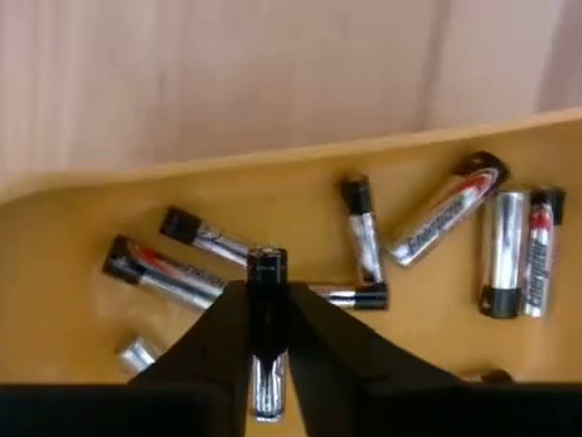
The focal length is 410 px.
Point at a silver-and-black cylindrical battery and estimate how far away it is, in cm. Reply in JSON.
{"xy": [507, 207], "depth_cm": 14.7}
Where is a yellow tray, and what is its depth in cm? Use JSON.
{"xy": [18, 317], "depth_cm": 14.3}
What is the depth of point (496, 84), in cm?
15.0
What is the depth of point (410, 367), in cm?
6.3
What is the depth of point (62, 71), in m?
0.130
